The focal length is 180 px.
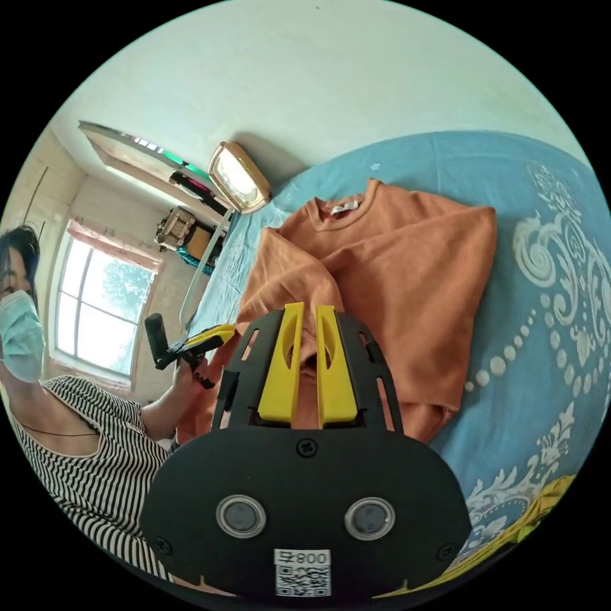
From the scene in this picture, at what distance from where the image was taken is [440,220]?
16.4 cm

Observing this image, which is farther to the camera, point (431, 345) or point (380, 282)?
point (380, 282)

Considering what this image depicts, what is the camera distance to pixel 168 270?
2343 mm

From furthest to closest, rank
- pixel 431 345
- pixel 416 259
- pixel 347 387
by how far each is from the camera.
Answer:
pixel 416 259, pixel 431 345, pixel 347 387

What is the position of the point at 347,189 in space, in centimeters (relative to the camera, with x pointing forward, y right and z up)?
(34.6, 9.4, 27.5)

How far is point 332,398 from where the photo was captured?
6.4 cm

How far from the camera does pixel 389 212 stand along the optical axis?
23.7cm

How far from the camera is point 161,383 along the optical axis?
2594 millimetres

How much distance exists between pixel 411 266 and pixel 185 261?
10.569 feet

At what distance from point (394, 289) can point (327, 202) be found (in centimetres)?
29.3

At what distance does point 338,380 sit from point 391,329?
14.9 cm

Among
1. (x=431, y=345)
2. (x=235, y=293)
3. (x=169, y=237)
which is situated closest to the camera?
(x=431, y=345)

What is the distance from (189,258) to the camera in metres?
2.017

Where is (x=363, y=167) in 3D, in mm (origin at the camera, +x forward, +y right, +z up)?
(328, 135, 334)

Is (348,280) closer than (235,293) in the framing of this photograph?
Yes

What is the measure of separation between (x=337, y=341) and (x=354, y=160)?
1.651ft

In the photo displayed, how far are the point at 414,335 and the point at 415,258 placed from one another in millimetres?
94

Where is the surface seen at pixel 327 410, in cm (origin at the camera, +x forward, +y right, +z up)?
(6.0, 0.8, -3.8)

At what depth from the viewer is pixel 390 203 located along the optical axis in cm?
23.4

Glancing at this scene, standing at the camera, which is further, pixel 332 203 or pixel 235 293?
pixel 235 293

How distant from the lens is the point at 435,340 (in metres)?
0.147

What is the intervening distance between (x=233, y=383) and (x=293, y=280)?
0.709ft

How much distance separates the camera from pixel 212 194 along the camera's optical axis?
917mm
